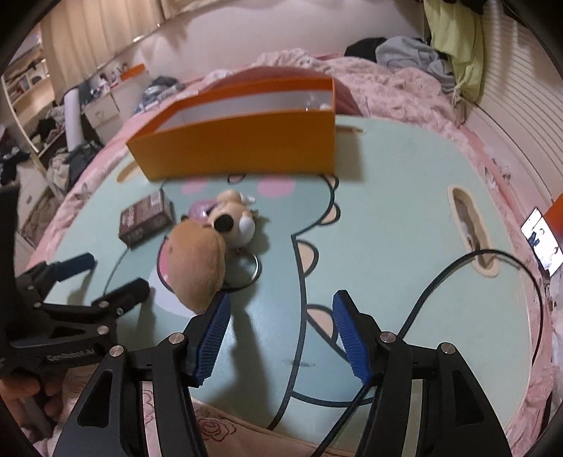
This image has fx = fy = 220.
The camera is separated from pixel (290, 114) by 5.8 in.
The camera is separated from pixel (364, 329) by 3.0 in.
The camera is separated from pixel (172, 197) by 8.4 in.
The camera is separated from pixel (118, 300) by 4.4 in.
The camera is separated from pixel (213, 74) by 28.3 in.
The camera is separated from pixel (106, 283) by 6.2 in.
